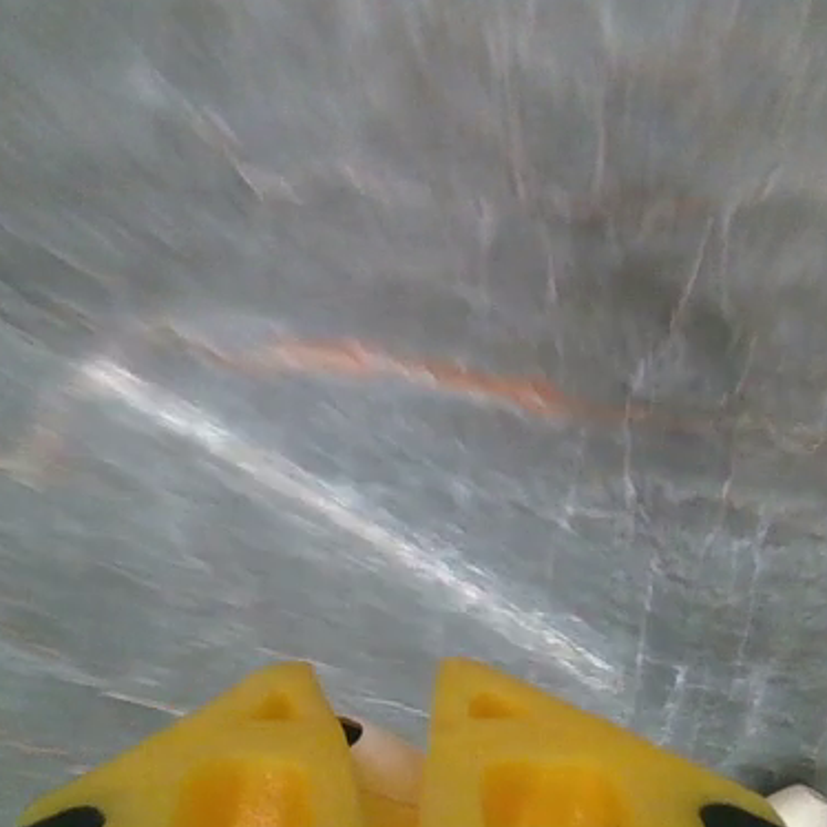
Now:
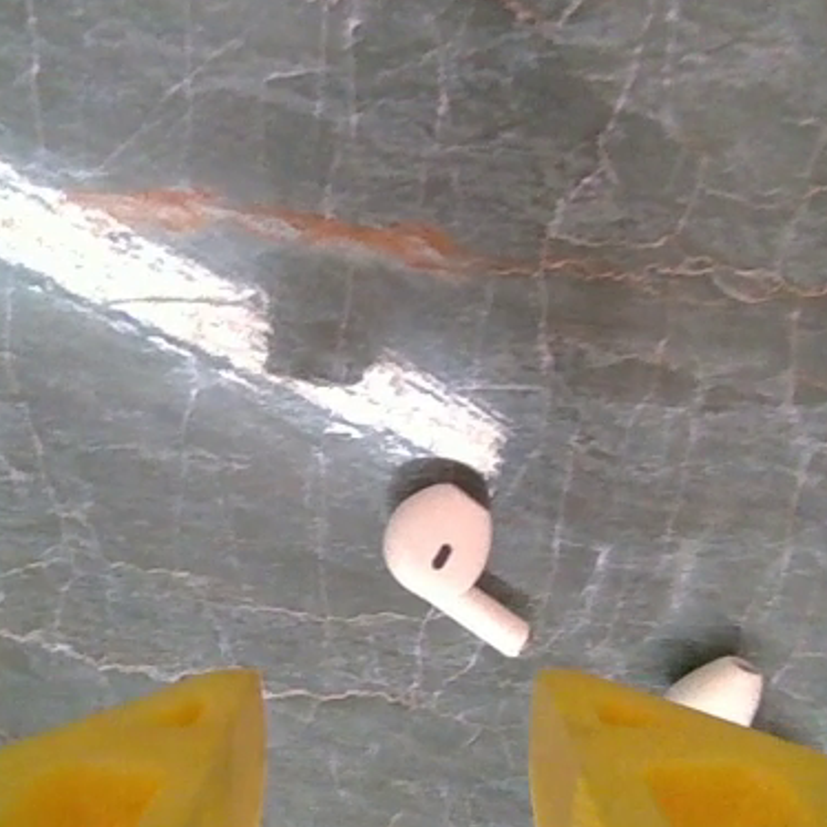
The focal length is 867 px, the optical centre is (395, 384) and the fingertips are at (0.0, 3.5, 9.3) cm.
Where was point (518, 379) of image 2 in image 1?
[606, 507]
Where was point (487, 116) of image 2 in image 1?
[584, 300]
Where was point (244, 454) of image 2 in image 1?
[378, 558]
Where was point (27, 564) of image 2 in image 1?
[192, 644]
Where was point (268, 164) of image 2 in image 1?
[419, 329]
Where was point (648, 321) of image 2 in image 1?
[715, 465]
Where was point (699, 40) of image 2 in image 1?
[746, 249]
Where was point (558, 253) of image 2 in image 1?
[639, 406]
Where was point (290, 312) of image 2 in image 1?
[425, 443]
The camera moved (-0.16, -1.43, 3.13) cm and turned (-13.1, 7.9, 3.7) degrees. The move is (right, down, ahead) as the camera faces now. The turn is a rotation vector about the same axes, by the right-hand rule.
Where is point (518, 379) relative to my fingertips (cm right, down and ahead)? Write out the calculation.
Same point in image 1: (606, 507)
Lens distortion: small
Corrected for the turn = (606, 507) rotated by (13.1, -7.9, -3.7) degrees = (483, 297)
Shift in y = 297 − 379 = -82 px
Pixels from centre = 297 − 384 = -87 px
Depth = (focal length × move down − pixels from centre × move ahead) ÷ shift = (867 × (-1.43) − (-87) × 3.13) ÷ (-82) = (-1239.81 − (-272.31)) ÷ (-82) = -967.5 ÷ (-82) = 11.8 cm
Right of the camera = (x − centre x) × depth ÷ focal length = (518 − 395) × 11.8 ÷ 867 = 1.7 cm
Down from the camera = (y − centre y) × depth ÷ focal length = (379 − 384) × 11.8 ÷ 867 = -0.1 cm
Offset = (right, down, depth) − fingertips = (1.7, -0.1, 11.8) − (0.0, 3.5, 9.3) = (1.7, -3.6, 2.5) cm
Is that point where the fingertips would close? no
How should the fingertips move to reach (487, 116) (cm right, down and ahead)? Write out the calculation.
Same point in image 1: (584, 300)
Lens distortion: small
Corrected for the turn = (584, 300) rotated by (13.1, -7.9, -3.7) degrees = (455, 87)
Shift in x = 455 − 487 = -32 px
Pixels from centre = 455 − 395 = 60 px
Depth = (focal length × move right − pixels from centre × move ahead) ÷ shift = (867 × (-0.16) − 60 × 3.13) ÷ (-32) = (-138.72 − 187.8) ÷ (-32) = -326.52 ÷ (-32) = 10.2 cm
Right of the camera = (x − centre x) × depth ÷ focal length = (487 − 395) × 10.2 ÷ 867 = 1.1 cm
Down from the camera = (y − centre y) × depth ÷ focal length = (116 − 384) × 10.2 ÷ 867 = -3.2 cm
Offset = (right, down, depth) − fingertips = (1.1, -3.2, 10.2) − (0.0, 3.5, 9.3) = (1.1, -6.7, 0.9) cm
Is that point where the fingertips would close? no
